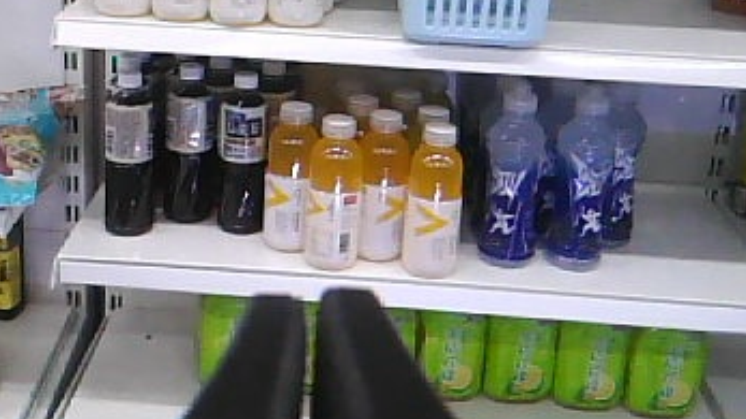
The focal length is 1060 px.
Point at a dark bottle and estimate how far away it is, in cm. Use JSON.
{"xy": [241, 136], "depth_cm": 117.8}
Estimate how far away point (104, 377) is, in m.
1.381
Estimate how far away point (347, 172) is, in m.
1.131
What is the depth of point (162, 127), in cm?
121.2
